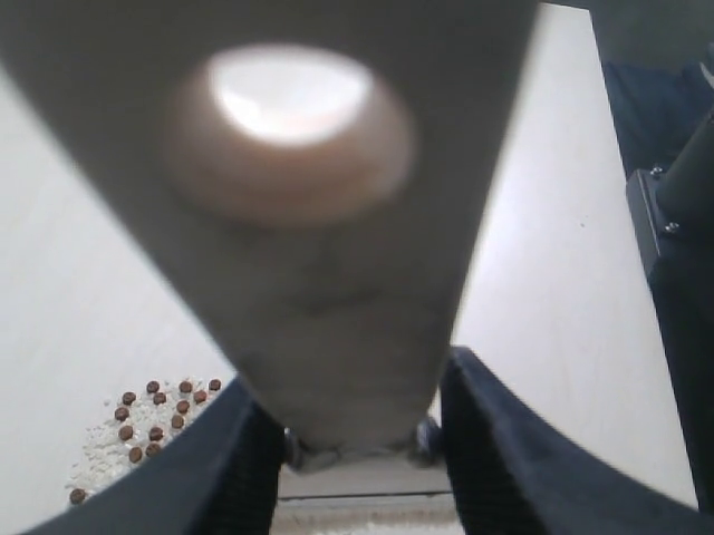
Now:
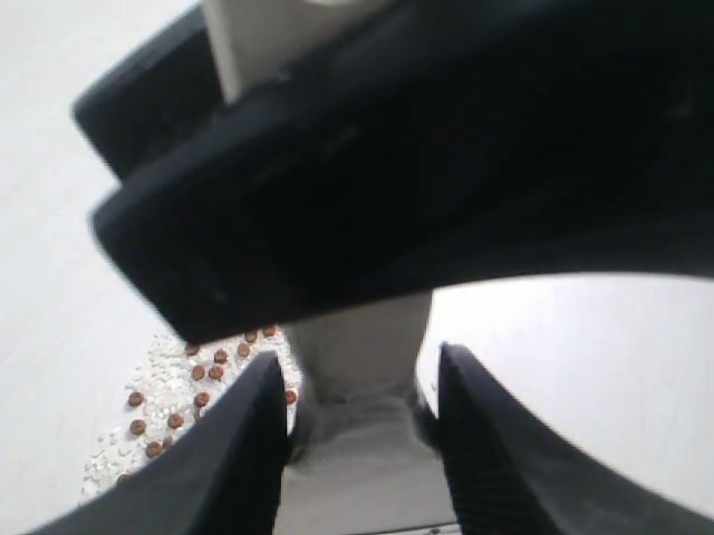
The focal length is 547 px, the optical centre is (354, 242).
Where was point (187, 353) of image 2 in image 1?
[122, 438]
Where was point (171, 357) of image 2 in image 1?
[106, 446]
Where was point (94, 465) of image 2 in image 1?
out of view
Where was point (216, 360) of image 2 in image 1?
[152, 438]
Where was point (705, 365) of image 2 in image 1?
[615, 325]
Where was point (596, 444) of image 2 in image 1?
hidden
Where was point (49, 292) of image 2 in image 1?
out of view
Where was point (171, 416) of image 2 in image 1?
hidden
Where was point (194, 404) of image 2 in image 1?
hidden
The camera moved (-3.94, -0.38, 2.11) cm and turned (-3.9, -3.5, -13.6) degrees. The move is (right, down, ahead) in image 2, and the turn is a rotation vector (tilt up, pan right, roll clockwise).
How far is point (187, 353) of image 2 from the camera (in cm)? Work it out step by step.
Match in image 1: (122, 438)
Lens distortion: small
With the camera's turn undone = (122, 438) rotated by (3.9, 3.5, 13.6) degrees = (131, 340)
Parallax in x = 131 - 187 = -56 px
Pixels from centre = 131 - 354 = -223 px
Depth = (focal length × move right - pixels from centre × move ahead) / parallax = (547 × (-3.94) - (-223) × 2.11) / (-56) = (-2155.18 - (-470.53)) / (-56) = -1684.65 / (-56) = 30.1 cm
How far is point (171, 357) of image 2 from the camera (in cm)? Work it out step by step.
Match in image 1: (106, 446)
Lens distortion: small
With the camera's turn undone = (106, 446) rotated by (3.9, 3.5, 13.6) degrees = (115, 343)
Parallax in x = 115 - 171 = -56 px
Pixels from centre = 115 - 354 = -239 px
Depth = (focal length × move right - pixels from centre × move ahead) / parallax = (547 × (-3.94) - (-239) × 2.11) / (-56) = (-2155.18 - (-504.29)) / (-56) = -1650.89 / (-56) = 29.5 cm
